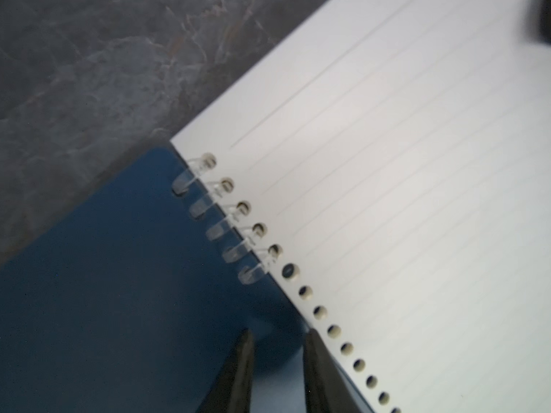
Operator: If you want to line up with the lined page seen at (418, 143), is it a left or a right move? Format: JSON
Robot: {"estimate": "right"}
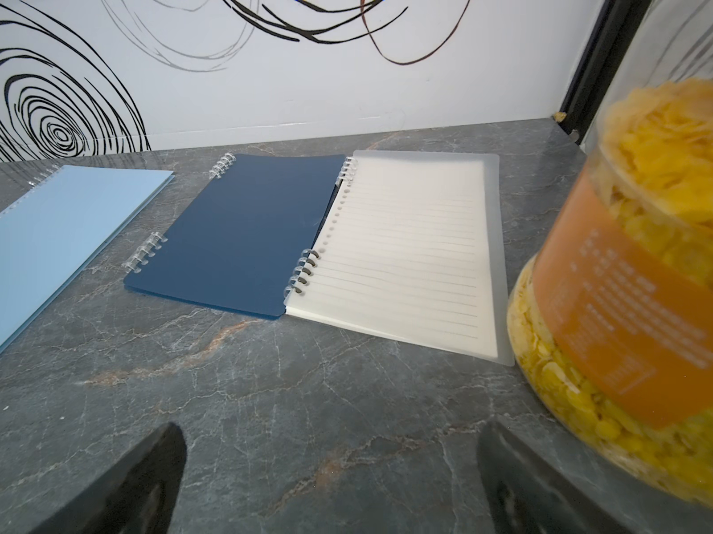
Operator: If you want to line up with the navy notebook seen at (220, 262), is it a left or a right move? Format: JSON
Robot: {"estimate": "left"}
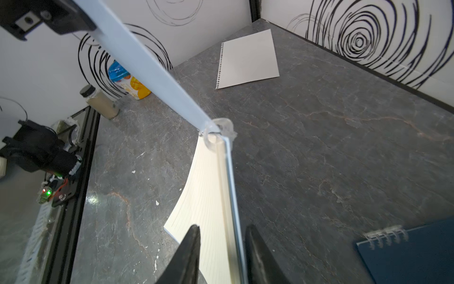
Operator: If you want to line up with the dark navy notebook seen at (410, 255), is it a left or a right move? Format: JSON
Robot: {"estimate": "right"}
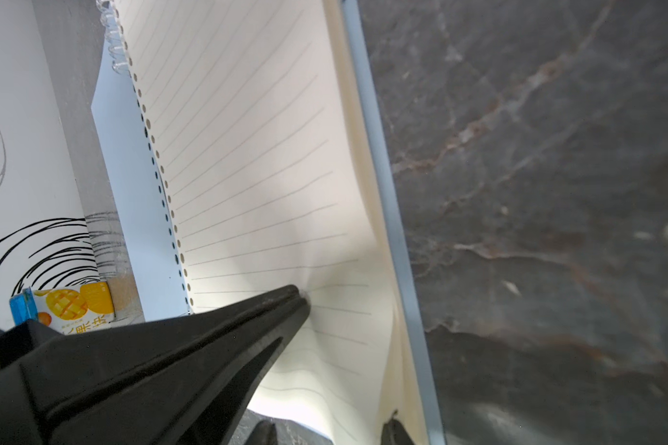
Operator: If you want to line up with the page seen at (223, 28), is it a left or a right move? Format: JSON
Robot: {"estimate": "left"}
